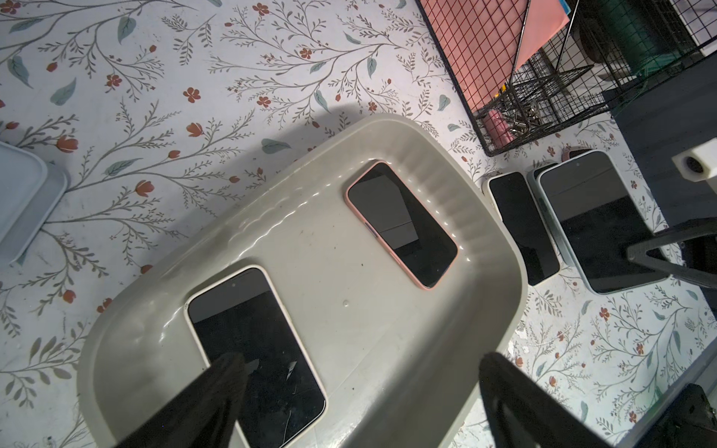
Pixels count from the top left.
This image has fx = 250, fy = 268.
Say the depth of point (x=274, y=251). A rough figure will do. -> about 0.26 meters
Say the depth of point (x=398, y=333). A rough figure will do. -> about 0.28 meters
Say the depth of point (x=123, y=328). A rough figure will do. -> about 0.18 meters
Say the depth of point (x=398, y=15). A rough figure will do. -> about 0.39 meters
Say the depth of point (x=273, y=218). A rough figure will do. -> about 0.26 meters
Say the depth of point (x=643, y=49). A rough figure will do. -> about 0.35 meters
